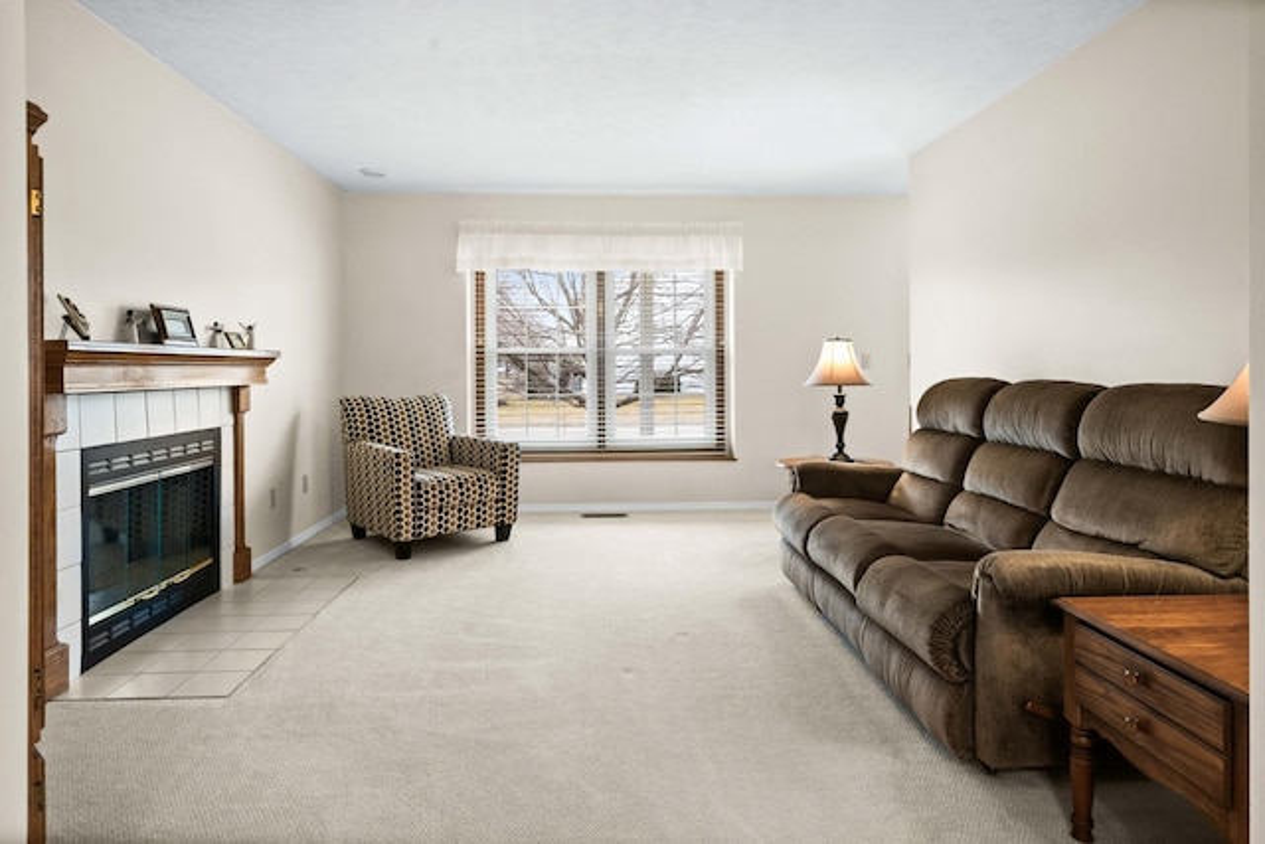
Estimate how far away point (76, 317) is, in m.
3.092
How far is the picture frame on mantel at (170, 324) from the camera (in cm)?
382.6
